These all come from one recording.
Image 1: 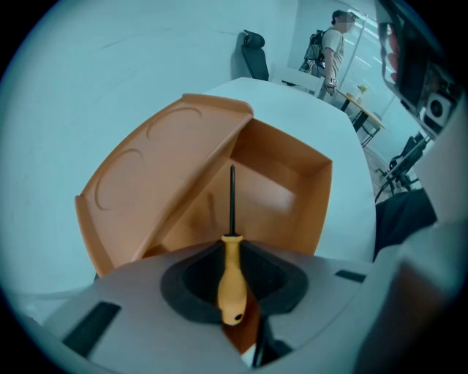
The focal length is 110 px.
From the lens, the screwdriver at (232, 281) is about 8.6 cm away.
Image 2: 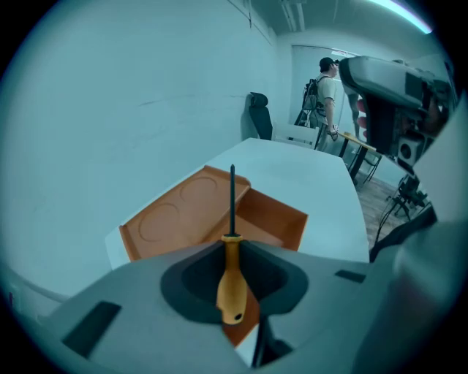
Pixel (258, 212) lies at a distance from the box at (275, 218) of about 4.0 cm.
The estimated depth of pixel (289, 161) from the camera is 44.1 cm.
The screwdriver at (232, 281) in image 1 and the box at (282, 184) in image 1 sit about 13.8 cm from each other.
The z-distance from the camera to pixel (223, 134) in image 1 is 11.7 cm.
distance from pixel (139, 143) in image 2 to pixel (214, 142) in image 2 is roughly 52.6 cm
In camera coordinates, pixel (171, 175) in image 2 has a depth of 60.0 cm.
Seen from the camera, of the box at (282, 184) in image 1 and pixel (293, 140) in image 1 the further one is the box at (282, 184) in image 1.
